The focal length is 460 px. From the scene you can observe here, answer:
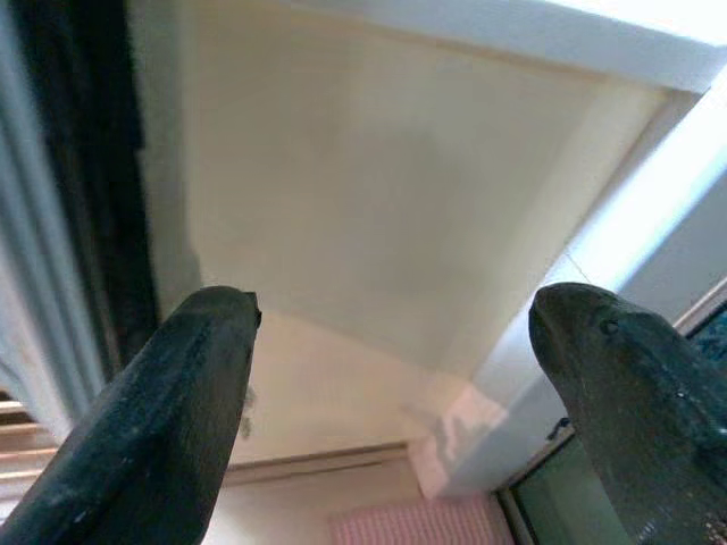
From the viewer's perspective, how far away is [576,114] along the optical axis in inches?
15.93

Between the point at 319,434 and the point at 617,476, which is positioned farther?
the point at 319,434

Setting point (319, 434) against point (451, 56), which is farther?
point (319, 434)

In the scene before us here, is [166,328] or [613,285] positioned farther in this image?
[613,285]

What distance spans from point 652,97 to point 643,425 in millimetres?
441

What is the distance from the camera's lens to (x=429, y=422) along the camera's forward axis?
0.837 meters

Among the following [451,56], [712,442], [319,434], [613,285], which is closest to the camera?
[712,442]

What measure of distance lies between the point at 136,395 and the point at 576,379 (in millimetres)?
74

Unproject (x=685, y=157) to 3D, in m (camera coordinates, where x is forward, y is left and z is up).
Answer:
(0.406, -0.291, 0.097)

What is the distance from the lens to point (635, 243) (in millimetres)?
460

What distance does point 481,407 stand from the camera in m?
0.727

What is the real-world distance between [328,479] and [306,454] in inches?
3.12

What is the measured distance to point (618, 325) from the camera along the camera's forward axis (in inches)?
2.83

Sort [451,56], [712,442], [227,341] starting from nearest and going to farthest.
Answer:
[712,442], [227,341], [451,56]

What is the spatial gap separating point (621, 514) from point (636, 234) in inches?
17.89

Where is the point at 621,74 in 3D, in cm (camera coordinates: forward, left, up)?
(37.8, -21.8, 16.0)

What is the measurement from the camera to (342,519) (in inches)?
32.46

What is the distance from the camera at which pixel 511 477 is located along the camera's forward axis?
0.884 m

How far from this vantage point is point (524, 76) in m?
0.358

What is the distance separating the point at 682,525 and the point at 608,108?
429 millimetres

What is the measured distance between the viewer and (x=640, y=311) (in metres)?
0.074

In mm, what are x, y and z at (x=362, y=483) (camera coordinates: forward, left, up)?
(878, -3, -421)

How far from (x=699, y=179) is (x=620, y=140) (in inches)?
3.03
